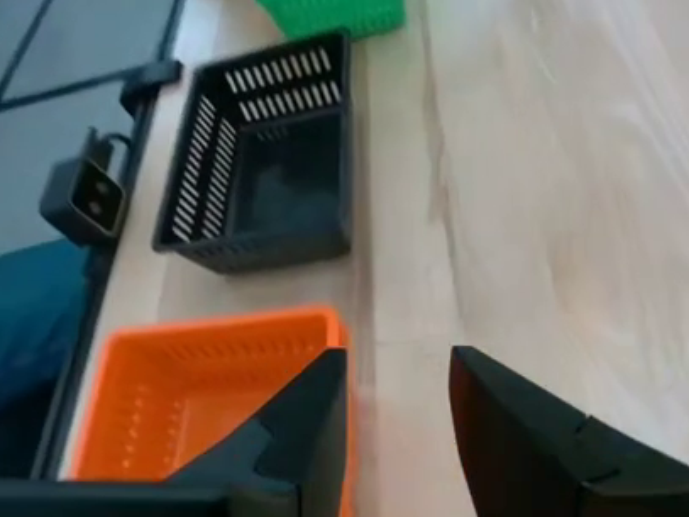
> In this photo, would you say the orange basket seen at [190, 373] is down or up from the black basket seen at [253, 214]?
down
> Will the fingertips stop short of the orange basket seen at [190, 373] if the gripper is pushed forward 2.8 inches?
yes
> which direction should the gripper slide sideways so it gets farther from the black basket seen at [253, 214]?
right
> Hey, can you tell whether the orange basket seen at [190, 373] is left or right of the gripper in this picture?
left
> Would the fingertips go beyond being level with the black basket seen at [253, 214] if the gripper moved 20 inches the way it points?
yes
